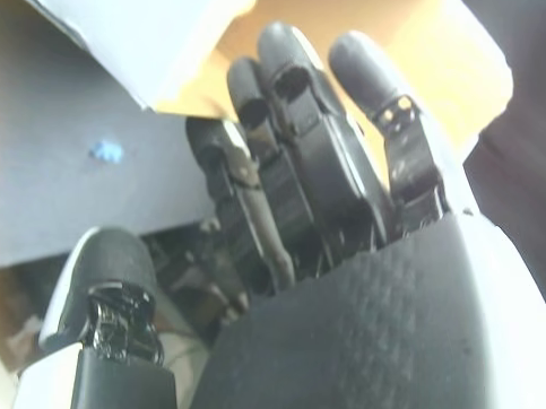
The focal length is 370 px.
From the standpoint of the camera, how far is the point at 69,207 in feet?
1.448

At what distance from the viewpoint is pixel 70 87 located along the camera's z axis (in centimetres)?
32.0

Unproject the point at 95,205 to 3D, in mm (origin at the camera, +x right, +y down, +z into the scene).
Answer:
(-219, 1, 472)

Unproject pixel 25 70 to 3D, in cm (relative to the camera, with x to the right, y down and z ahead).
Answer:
(-18.1, -9.8, 28.2)

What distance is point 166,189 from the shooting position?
0.567m

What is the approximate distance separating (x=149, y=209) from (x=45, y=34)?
0.331 metres

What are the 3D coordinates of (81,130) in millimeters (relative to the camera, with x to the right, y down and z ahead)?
(-181, -70, 364)

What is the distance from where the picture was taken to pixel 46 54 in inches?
11.16

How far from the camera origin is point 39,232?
43.4 cm

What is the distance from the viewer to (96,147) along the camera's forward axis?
1.300ft

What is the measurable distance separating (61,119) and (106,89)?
47 mm

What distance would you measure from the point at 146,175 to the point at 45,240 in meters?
0.139

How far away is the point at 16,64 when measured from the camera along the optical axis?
27.4 cm

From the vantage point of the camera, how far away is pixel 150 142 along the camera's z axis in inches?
17.86

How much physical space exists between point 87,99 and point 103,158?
0.289 ft

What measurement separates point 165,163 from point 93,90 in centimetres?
17.8

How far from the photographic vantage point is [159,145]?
470mm
